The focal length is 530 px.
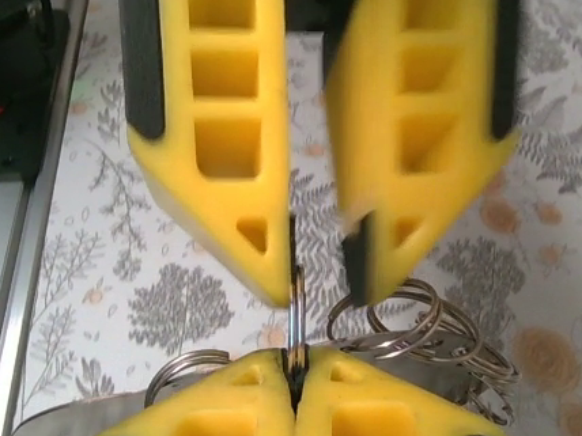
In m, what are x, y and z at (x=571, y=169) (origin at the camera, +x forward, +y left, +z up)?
(0.427, -0.227, 0.040)

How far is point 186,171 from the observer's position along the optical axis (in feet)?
0.278

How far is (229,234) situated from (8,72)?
373 millimetres

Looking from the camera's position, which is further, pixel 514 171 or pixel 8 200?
pixel 514 171

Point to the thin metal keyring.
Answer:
(293,313)

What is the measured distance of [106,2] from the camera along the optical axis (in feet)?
1.658

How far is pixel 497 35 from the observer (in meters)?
0.089

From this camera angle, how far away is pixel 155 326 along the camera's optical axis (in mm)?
325

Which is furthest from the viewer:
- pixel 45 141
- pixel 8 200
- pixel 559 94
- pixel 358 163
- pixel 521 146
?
pixel 559 94

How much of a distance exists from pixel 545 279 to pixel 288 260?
12.95 inches

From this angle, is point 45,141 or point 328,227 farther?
point 45,141

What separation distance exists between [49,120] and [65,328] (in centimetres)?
17.9

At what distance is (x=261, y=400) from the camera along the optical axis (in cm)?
7.5

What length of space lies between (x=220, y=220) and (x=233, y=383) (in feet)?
0.082

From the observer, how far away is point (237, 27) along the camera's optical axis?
9.5 centimetres

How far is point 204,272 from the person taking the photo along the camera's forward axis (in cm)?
34.8

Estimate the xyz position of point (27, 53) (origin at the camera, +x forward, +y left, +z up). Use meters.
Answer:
(0.385, 0.197, 0.123)

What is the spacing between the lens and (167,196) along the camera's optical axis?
0.286ft
